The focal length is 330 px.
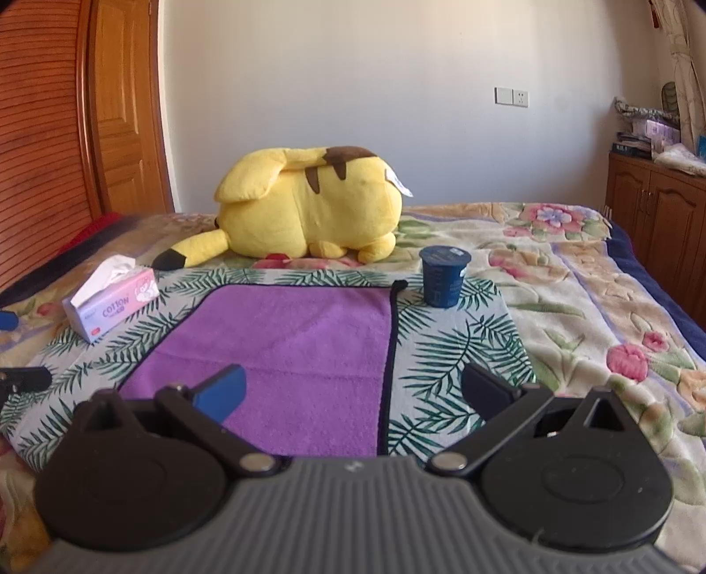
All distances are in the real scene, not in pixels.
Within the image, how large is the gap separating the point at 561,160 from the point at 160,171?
221.6 centimetres

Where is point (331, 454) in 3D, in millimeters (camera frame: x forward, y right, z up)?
(231, -19, -127)

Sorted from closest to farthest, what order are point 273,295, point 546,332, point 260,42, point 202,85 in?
point 546,332
point 273,295
point 260,42
point 202,85

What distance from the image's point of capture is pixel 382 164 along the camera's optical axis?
60.7cm

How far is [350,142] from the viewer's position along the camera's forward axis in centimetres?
149.9

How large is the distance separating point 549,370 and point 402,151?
138.1cm

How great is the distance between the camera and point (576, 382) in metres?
0.299

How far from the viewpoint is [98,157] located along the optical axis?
710mm

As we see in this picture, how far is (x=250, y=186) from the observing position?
57.9 cm

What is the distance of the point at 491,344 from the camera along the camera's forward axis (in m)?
0.347

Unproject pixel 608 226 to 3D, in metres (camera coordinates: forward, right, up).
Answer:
(0.683, 0.692, 0.174)

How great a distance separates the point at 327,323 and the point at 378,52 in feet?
4.781

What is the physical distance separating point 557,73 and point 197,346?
1.793m

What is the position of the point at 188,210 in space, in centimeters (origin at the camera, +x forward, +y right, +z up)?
(182.5, -105.3, 50.2)

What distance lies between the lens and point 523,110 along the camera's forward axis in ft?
4.089

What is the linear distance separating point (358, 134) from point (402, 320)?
4.388 ft

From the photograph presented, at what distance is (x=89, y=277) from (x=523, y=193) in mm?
1704

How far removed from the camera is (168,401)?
2.96 inches

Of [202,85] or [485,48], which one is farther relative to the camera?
[202,85]

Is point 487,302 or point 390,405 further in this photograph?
point 487,302

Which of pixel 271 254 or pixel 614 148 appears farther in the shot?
pixel 614 148

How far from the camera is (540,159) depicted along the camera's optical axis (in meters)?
1.338

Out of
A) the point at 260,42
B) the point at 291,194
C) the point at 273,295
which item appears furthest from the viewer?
the point at 260,42
